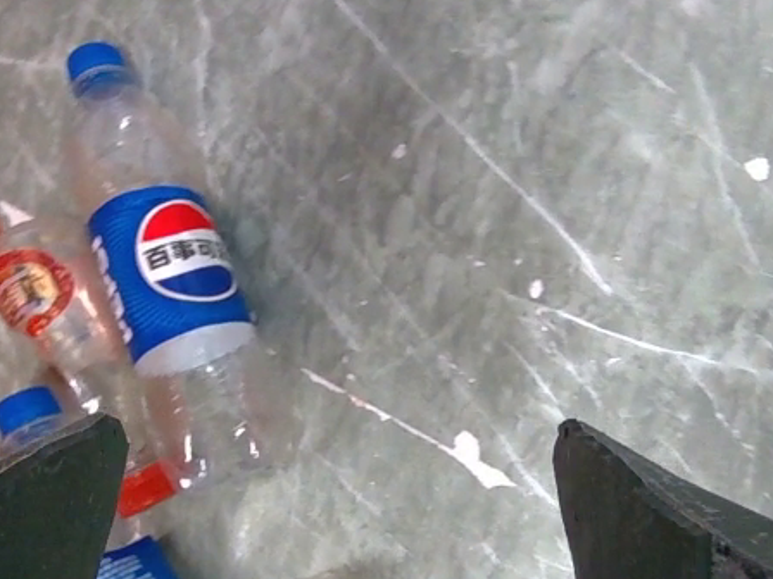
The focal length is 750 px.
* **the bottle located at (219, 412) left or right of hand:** left
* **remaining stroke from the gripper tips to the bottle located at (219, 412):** 4 in
